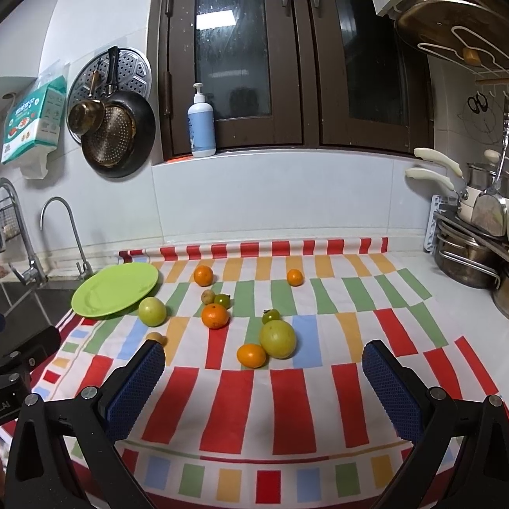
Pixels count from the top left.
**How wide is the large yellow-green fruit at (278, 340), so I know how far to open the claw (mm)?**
Close to 47 mm.

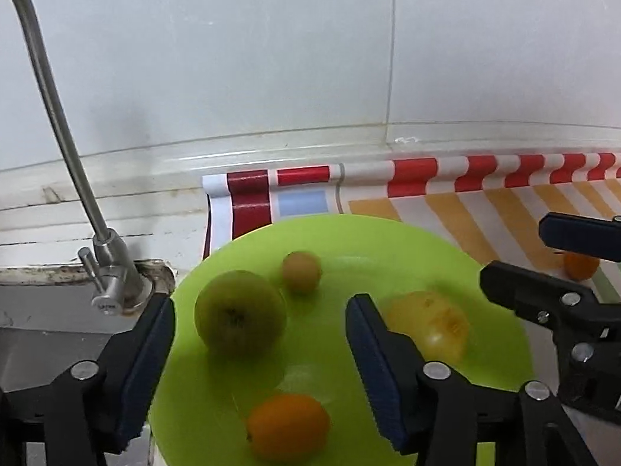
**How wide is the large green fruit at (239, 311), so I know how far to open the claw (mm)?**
Close to 49 mm.

